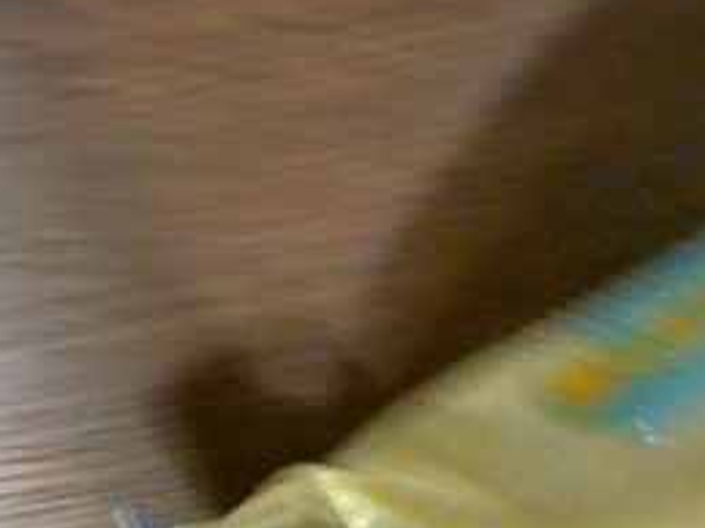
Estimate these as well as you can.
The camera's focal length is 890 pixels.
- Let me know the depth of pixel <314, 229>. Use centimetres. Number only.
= 7.7
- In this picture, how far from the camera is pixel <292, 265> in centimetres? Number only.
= 7.9
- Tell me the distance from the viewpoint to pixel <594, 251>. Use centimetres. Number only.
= 8.3
